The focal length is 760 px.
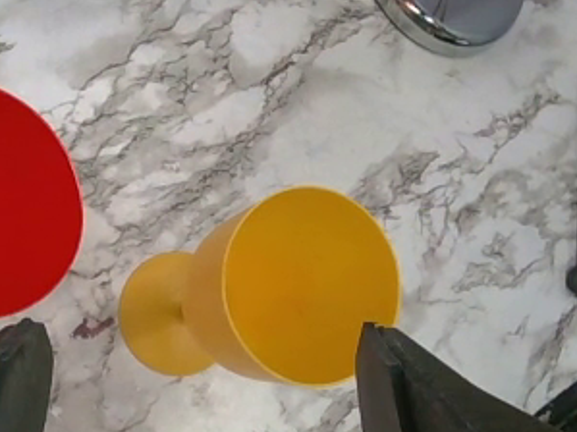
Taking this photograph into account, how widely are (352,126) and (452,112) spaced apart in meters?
0.09

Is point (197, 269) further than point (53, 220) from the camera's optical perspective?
Yes

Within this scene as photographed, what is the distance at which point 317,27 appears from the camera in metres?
0.54

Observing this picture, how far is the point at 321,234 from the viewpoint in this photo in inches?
13.33

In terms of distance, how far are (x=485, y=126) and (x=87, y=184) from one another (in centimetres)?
31.6

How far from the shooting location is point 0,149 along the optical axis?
265 mm

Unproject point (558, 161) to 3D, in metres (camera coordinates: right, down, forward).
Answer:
(0.218, -0.044, 0.630)

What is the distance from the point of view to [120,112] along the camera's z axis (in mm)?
457

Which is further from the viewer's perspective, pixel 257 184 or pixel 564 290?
pixel 564 290

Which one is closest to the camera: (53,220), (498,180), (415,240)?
(53,220)

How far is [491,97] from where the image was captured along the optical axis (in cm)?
60.6

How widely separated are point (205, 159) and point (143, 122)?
1.78 inches

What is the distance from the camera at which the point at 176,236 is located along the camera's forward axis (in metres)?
0.46

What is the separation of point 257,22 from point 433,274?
0.22 m

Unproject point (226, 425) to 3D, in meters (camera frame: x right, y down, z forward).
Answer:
(-0.038, 0.128, 0.456)

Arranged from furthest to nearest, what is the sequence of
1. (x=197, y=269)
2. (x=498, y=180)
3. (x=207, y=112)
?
(x=498, y=180) → (x=207, y=112) → (x=197, y=269)

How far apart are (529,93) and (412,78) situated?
117mm

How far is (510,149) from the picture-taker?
0.61 metres

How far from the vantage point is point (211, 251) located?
12.47 inches

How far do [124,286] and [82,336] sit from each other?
0.04 meters

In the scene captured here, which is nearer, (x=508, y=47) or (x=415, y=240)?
(x=415, y=240)

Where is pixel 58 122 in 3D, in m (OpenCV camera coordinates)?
(-0.135, -0.055, 0.438)

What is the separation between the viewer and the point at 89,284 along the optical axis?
1.414 feet
